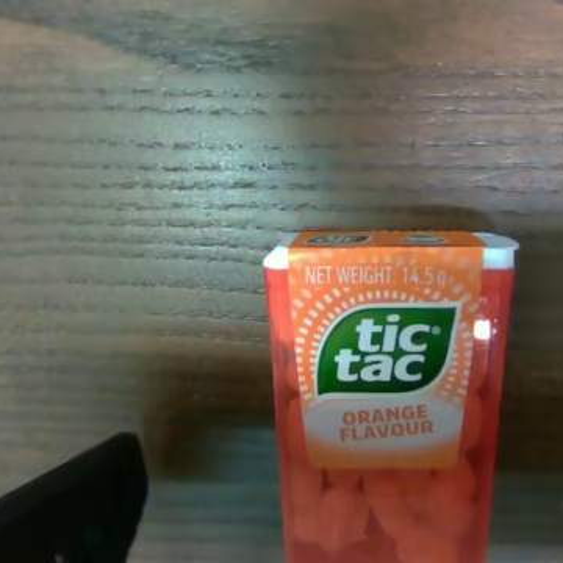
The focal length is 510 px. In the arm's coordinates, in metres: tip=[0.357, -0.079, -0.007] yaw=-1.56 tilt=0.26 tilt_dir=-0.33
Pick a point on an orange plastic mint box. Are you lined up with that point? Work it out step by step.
Orange plastic mint box: pixel (385, 423)
Going straight down, the gripper lands at: (359, 470)
Offset right in the picture ≈ 0.004 m
Offset up in the picture ≈ 0.018 m
Picture right, in the arm's axes = (cos(yaw), sin(yaw)) = (cos(-1.56), sin(-1.56)) = (0.011, -1.000)
Picture up, in the arm's axes = (-sin(yaw), cos(yaw)) = (1.000, 0.011)
Move = offset right * picture right + offset up * picture up = 0.004 * (0.011, -1.000) + 0.018 * (1.000, 0.011) = (0.018, -0.004) m
New position = tip + move = (0.357, -0.079) + (0.018, -0.004) = (0.375, -0.083) m
Distance to move = sqrt(0.018^2 + (-0.004)^2) = 0.018 m
Lined up (within 0.02 m)? 0.018 < 0.02, so yes
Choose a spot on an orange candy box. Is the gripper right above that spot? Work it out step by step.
Orange candy box: pixel (385, 376)
Going straight down, the gripper lands at: (359, 470)
Offset right in the picture ≈ 0.003 m
Offset up in the picture ≈ 0.026 m
Picture right, in the arm's axes = (cos(yaw), sin(yaw)) = (cos(-1.56), sin(-1.56)) = (0.011, -1.000)
Picture up, in the arm's axes = (-sin(yaw), cos(yaw)) = (1.000, 0.011)
Move = offset right * picture right + offset up * picture up = 0.003 * (0.011, -1.000) + 0.026 * (1.000, 0.011) = (0.026, -0.003) m
New position = tip + move = (0.357, -0.079) + (0.026, -0.003) = (0.383, -0.082) m
Distance to move = sqrt(0.026^2 + (-0.003)^2) = 0.026 m
Lined up (within 0.02 m)? 0.026 >= 0.02, so no
